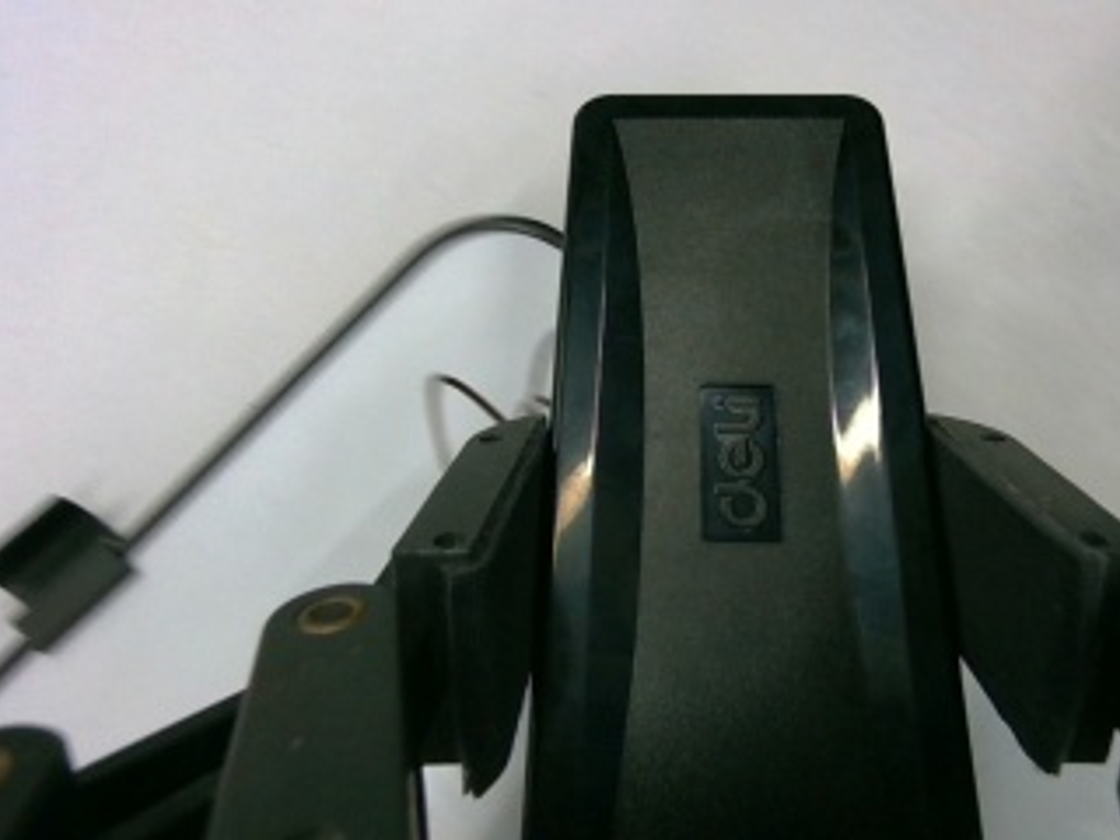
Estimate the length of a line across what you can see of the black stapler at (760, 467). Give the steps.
Real size ≈ 4.2 cm
Edges: (558, 467), (932, 467)
Size in the image = 932 - 558 = 374 px
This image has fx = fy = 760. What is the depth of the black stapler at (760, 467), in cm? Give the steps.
Depth = focal length × real size / size in the image = 760 × 4.2 / 374 = 8.5 cm
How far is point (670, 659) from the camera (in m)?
0.077
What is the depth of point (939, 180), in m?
0.157
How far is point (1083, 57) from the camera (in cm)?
17.2
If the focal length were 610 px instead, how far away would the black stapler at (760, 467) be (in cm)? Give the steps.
Depth = focal length × real size / size in the image = 610 × 4.2 / 374 = 6.9 cm
